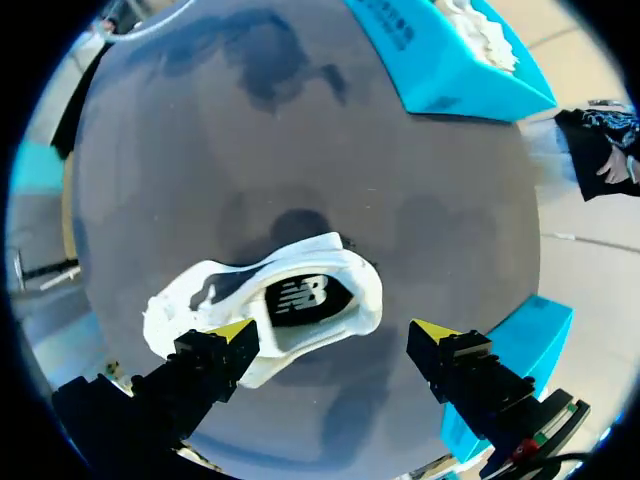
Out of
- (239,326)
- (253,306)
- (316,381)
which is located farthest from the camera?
(316,381)

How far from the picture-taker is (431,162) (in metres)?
0.250

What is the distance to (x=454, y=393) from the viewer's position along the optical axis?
0.055 m

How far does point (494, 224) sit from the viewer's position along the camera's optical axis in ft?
0.925

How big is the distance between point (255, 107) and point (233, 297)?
8.72 inches

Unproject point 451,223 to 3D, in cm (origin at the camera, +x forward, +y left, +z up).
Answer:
(26.5, -16.6, 3.2)

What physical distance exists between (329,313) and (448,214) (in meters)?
0.209

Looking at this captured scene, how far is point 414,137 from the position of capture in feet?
0.796

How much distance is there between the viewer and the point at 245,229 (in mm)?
224

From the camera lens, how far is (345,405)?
276 mm

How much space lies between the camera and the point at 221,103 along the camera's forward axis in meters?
0.198

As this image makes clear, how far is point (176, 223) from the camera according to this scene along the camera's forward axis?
20.7 centimetres

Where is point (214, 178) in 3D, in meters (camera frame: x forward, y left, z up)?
(0.210, 0.141, 0.079)

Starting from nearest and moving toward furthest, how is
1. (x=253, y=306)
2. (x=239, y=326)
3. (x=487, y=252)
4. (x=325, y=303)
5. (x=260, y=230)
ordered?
(x=239, y=326), (x=253, y=306), (x=325, y=303), (x=260, y=230), (x=487, y=252)

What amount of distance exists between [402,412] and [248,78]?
24.18 inches

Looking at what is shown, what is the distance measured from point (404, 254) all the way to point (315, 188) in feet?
0.447

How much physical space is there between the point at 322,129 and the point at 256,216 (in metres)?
0.129

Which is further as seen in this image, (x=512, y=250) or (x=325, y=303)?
(x=512, y=250)

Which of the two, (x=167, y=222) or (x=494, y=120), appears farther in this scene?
(x=494, y=120)

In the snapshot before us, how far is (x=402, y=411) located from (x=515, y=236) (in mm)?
406

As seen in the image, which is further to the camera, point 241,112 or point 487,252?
point 487,252

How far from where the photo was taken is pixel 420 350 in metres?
0.090

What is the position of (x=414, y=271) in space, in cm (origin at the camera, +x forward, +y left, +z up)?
(26.3, -10.6, -3.4)
